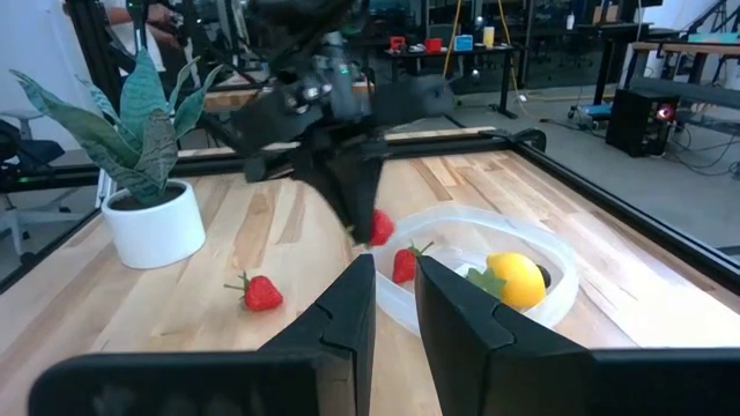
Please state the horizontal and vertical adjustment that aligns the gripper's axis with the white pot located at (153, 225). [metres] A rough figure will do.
The in-plane displacement from the gripper axis to the white pot located at (153, 225) amounts to 0.25 metres to the left and 0.11 metres down.

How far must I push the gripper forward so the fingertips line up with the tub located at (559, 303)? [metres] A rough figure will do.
0.15 metres.

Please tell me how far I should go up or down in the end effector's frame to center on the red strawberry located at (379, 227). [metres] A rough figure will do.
The TCP, moving up or down in the gripper frame to center on the red strawberry located at (379, 227), needs to go 0.07 metres down.

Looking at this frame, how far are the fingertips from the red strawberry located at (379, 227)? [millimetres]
The fingertips are 211 millimetres from the red strawberry located at (379, 227).

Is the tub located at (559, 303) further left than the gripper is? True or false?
False.

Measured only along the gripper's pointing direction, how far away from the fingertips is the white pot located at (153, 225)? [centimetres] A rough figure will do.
Around 28 centimetres forward.

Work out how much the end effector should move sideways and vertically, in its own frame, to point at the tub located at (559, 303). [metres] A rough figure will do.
The alignment correction needed for the tub located at (559, 303) in the gripper's frame is 0.13 metres to the right and 0.11 metres down.

